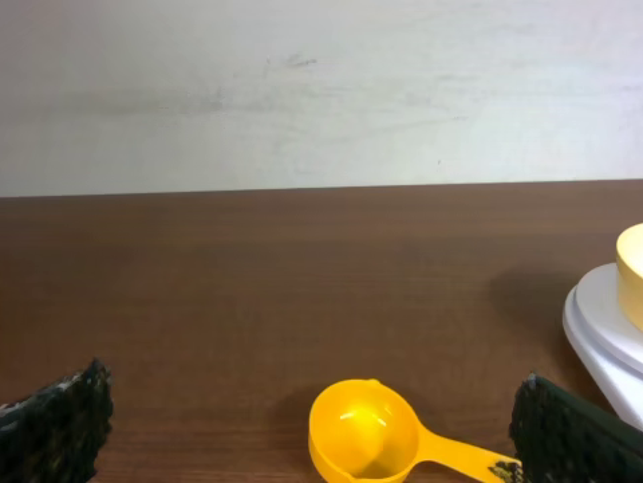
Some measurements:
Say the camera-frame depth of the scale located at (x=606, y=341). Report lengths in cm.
Approx. 29.7 cm.
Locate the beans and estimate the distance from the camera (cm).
This photo doesn't show any beans.
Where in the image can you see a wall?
(x=291, y=93)
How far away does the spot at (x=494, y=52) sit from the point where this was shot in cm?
Approx. 53.5 cm.
